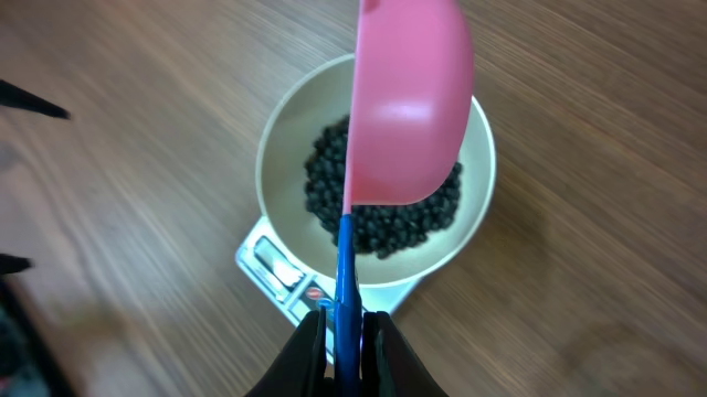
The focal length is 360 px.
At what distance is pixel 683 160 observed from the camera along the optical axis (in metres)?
0.283

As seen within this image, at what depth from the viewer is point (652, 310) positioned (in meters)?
0.275

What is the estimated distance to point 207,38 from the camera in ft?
1.432

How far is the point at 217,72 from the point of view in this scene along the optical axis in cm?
42.4

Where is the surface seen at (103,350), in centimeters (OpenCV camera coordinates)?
(-28.9, 17.9, 41.5)

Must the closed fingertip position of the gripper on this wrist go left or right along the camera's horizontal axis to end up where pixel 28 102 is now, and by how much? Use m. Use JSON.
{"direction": "left", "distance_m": 0.183}

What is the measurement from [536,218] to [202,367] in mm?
361

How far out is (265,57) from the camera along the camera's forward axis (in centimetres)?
40.8

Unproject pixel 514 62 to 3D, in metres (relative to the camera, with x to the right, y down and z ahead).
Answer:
(0.152, -0.126, 0.330)

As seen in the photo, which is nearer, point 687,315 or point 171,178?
point 687,315

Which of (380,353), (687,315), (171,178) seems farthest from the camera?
(171,178)

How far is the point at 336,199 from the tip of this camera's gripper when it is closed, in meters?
0.204

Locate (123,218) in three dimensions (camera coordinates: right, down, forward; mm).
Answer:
(-276, 26, 433)

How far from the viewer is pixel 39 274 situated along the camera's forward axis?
459 millimetres

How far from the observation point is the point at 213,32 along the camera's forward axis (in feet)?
1.425

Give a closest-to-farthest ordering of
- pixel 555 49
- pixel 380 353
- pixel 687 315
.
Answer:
pixel 380 353, pixel 687 315, pixel 555 49

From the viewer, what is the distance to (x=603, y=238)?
29.0 centimetres

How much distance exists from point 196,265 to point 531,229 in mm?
341

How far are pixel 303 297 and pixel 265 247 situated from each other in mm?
61

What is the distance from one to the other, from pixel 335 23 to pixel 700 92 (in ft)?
1.091

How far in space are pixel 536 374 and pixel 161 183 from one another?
0.430 m

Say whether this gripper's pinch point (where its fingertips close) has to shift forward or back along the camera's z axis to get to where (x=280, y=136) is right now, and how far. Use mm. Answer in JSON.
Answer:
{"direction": "forward", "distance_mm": 188}

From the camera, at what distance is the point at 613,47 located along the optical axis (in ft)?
1.011

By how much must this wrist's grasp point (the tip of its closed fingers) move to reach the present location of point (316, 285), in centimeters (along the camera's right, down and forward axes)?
(-3.1, 4.6, 23.6)

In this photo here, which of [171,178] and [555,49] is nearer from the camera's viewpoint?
[555,49]

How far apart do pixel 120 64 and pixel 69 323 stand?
0.336 meters

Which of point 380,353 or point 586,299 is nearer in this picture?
point 380,353
